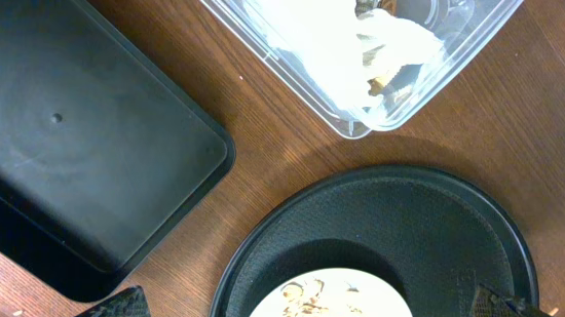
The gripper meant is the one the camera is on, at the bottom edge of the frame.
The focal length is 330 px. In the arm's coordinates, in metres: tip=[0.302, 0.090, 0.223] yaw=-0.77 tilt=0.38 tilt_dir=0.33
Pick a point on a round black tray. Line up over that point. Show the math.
Round black tray: at (398, 222)
Spot straight below the gripper: (270, 192)
Gap right in the picture ≈ 0.132 m
Gap up in the picture ≈ -0.034 m
Picture right, in the arm's axes = (cos(yaw), sin(yaw)) = (cos(-0.77), sin(-0.77)) = (0.718, -0.696)
Picture up, in the arm's axes = (-sin(yaw), cos(yaw)) = (0.696, 0.718)
Move = gap right × picture right + gap up × picture up = 0.132 × (0.718, -0.696) + (-0.034) × (0.696, 0.718) = (0.071, -0.116) m
Target = tip + move = (0.302, 0.090) + (0.071, -0.116) = (0.373, -0.026) m
Distance to move = √(0.071² + (-0.116)²) = 0.136 m
Lined up before moving (within 0.02 m)? 0.136 ≥ 0.02, so no
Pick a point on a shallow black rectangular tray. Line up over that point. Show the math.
Shallow black rectangular tray: at (110, 154)
Spot straight below the gripper: (270, 192)
Gap right in the picture ≈ -0.140 m
Gap up in the picture ≈ 0.035 m
Picture right, in the arm's axes = (cos(yaw), sin(yaw)) = (cos(-0.77), sin(-0.77)) = (0.718, -0.696)
Picture up, in the arm's axes = (-sin(yaw), cos(yaw)) = (0.696, 0.718)
Move = gap right × picture right + gap up × picture up = -0.140 × (0.718, -0.696) + 0.035 × (0.696, 0.718) = (-0.076, 0.123) m
Target = tip + move = (0.302, 0.090) + (-0.076, 0.123) = (0.226, 0.213) m
Distance to move = √((-0.076)² + 0.123²) = 0.145 m
Lined up before moving (within 0.02 m)? 0.145 ≥ 0.02, so no
